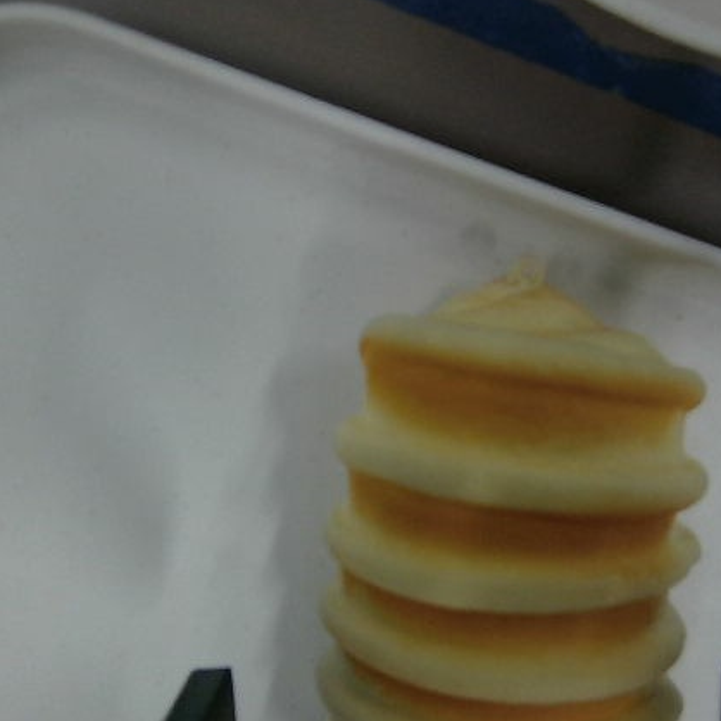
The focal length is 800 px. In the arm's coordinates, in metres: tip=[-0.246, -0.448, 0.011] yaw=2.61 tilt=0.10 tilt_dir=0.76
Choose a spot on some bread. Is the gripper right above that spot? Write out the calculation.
Bread: pixel (514, 568)
Spot straight below the gripper: (473, 682)
Gap right in the picture ≈ 0.005 m
Gap up in the picture ≈ 0.040 m
Picture right, in the arm's axes = (cos(yaw), sin(yaw)) = (cos(2.61), sin(2.61)) = (-0.862, 0.507)
Picture up, in the arm's axes = (-sin(yaw), cos(yaw)) = (-0.507, -0.862)
Move = gap right * picture right + gap up * picture up = 0.005 * (-0.862, 0.507) + 0.040 * (-0.507, -0.862) = (-0.025, -0.032) m
New position = tip + move = (-0.246, -0.448) + (-0.025, -0.032) = (-0.271, -0.480) m
Distance to move = sqrt((-0.025)^2 + (-0.032)^2) = 0.041 m
Lined up (within 0.02 m)? 0.041 >= 0.02, so no
